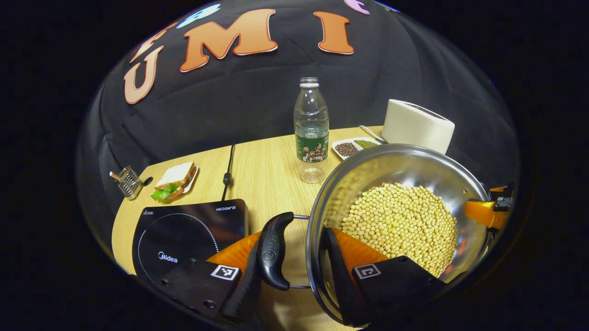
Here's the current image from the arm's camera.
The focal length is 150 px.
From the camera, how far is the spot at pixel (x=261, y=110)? Approximately 47.8 centimeters.
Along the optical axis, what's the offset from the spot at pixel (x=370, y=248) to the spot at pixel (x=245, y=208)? Just about 12.2 centimeters.
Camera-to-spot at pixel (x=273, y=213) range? Estimated at 25.5 centimeters.
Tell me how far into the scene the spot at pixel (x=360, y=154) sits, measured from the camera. Looks like 17.1 centimeters.
